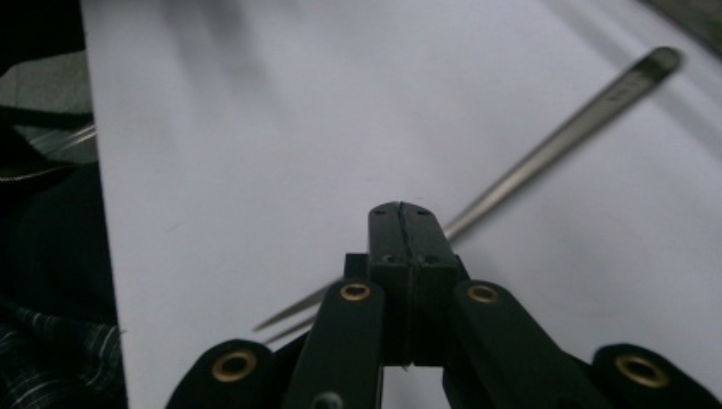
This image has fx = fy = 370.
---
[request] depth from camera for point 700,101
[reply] 14.1 centimetres
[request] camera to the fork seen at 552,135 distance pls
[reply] 14.6 centimetres
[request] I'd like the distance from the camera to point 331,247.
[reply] 14.5 centimetres
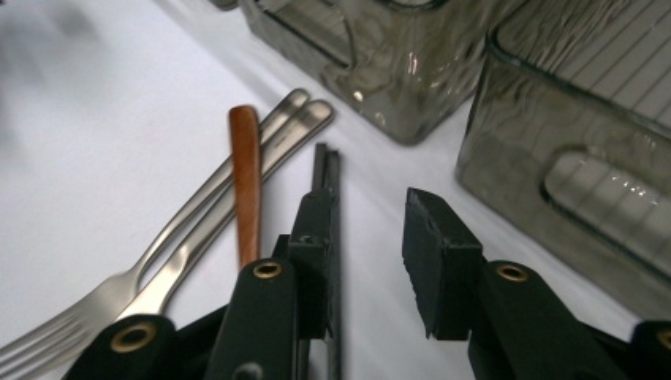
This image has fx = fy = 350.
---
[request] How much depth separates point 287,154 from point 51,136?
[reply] 3.9 centimetres
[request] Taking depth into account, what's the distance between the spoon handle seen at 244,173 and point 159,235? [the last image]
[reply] 5.4 centimetres
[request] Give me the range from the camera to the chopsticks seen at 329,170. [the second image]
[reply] 17.3 centimetres
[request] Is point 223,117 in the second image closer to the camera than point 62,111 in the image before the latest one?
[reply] Yep
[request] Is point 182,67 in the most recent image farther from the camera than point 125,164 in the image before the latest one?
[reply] Yep
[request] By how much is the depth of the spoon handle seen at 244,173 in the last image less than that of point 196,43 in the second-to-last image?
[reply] 5.3 centimetres
